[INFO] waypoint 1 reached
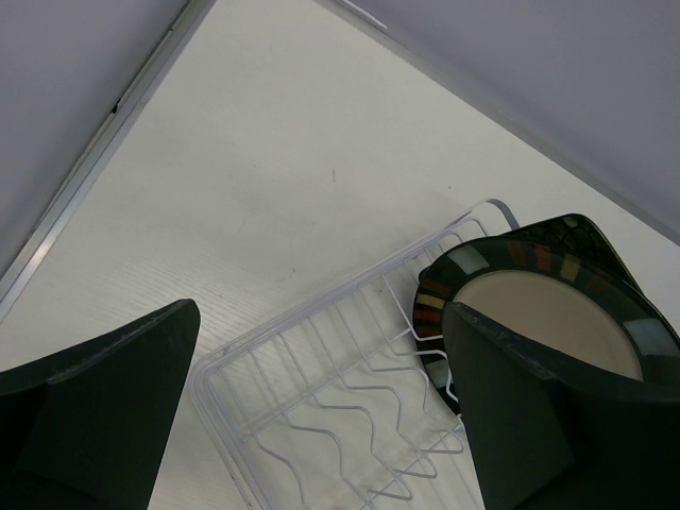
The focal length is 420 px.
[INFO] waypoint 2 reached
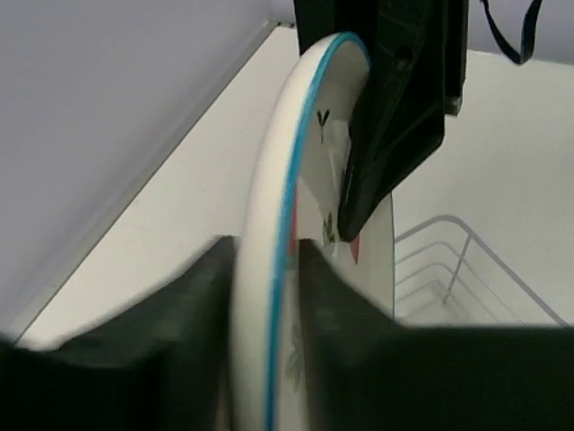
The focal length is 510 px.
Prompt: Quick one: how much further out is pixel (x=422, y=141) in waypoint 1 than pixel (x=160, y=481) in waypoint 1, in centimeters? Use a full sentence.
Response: The range offset of pixel (x=422, y=141) in waypoint 1 beyond pixel (x=160, y=481) in waypoint 1 is 16.8 centimetres.

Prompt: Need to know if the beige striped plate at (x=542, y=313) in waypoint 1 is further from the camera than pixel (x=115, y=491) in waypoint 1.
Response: yes

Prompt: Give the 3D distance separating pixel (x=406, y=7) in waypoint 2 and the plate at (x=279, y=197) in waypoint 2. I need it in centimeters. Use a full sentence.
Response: A string stretched from pixel (x=406, y=7) in waypoint 2 to the plate at (x=279, y=197) in waypoint 2 would measure 12.3 centimetres.

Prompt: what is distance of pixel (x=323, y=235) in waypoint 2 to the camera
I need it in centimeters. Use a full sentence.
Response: From the lens, pixel (x=323, y=235) in waypoint 2 is about 19.7 centimetres away.

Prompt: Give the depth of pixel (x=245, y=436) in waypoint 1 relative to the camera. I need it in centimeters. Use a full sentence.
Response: The camera sees pixel (x=245, y=436) in waypoint 1 at a depth of 35.7 centimetres.

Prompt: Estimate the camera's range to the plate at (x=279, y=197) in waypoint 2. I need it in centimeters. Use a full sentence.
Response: The range from the camera to the plate at (x=279, y=197) in waypoint 2 is 11.2 centimetres.

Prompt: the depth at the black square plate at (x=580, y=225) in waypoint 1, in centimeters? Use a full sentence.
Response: Measured from the camera, the black square plate at (x=580, y=225) in waypoint 1 is 27.1 centimetres away.

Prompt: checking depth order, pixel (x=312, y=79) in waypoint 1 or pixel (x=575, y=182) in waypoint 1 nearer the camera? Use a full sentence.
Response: Pixel (x=312, y=79) in waypoint 1 and pixel (x=575, y=182) in waypoint 1 differ in depth, and the closer of them is pixel (x=312, y=79) in waypoint 1.

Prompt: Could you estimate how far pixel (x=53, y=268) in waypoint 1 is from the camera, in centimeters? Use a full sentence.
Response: The distance between the lens and pixel (x=53, y=268) in waypoint 1 is 33.4 centimetres.

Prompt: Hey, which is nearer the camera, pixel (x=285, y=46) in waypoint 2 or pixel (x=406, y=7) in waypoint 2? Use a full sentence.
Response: Between pixel (x=285, y=46) in waypoint 2 and pixel (x=406, y=7) in waypoint 2, the one more in the foreground is pixel (x=406, y=7) in waypoint 2.

